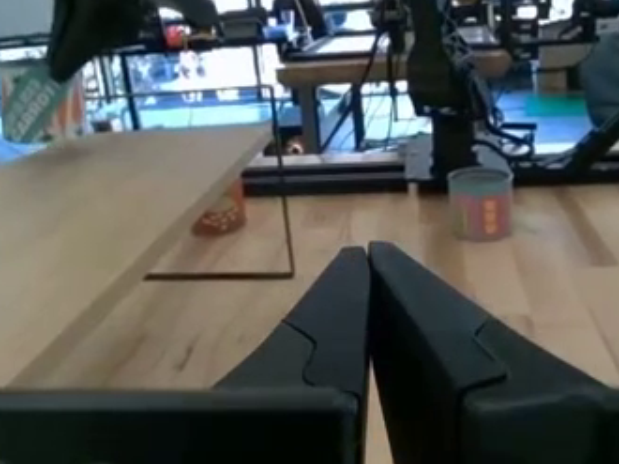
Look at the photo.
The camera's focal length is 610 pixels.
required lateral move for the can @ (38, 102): left
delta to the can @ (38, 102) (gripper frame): 0.211 m left, 0.055 m down, 0.340 m forward
